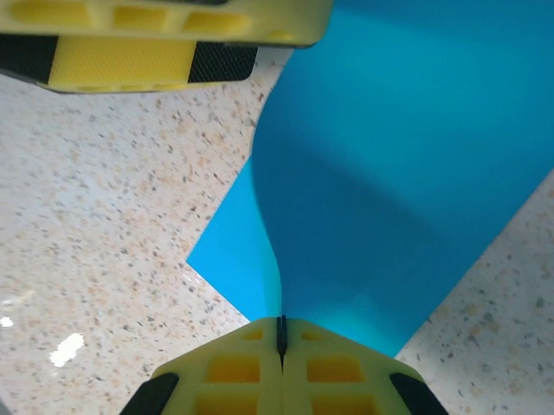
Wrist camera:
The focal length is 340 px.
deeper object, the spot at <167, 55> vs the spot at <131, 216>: the spot at <131, 216>
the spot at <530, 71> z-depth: 0.11 metres
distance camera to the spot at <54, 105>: 0.20 metres
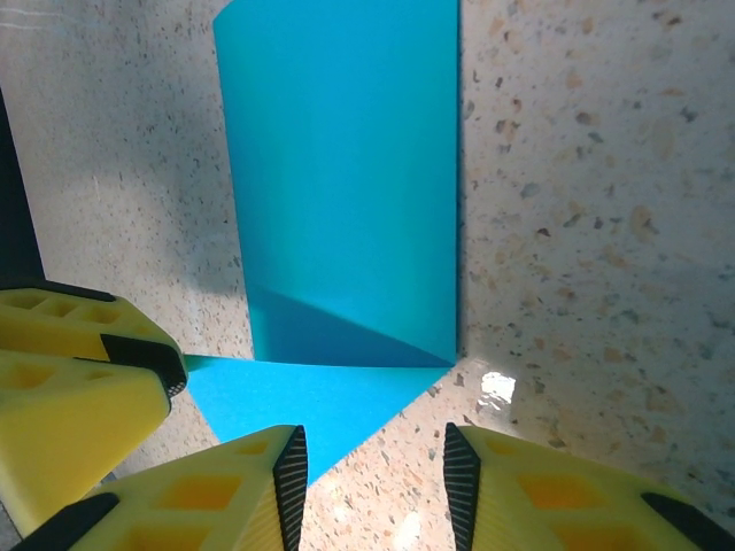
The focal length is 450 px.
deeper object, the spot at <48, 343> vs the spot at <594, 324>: the spot at <48, 343>
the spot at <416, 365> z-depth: 0.11 metres
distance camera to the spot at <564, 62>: 0.07 metres
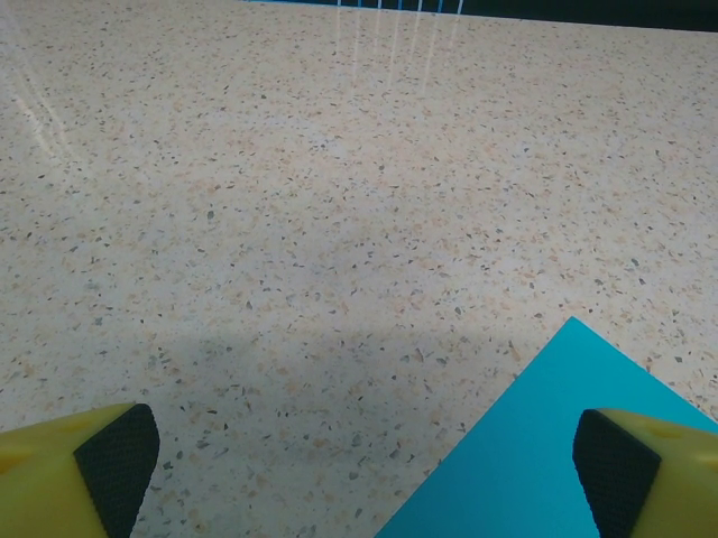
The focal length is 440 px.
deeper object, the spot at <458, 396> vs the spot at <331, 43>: the spot at <331, 43>
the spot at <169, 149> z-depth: 0.25 metres
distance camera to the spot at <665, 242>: 0.23 metres
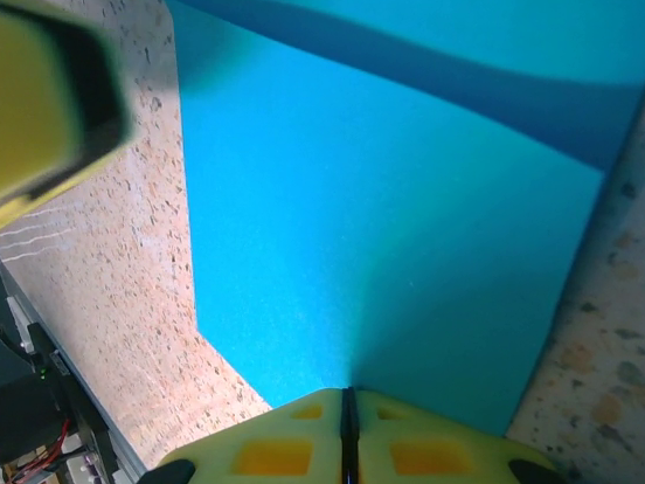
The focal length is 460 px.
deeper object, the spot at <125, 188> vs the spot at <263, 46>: the spot at <125, 188>
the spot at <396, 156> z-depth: 0.07 metres
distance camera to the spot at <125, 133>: 0.06 metres
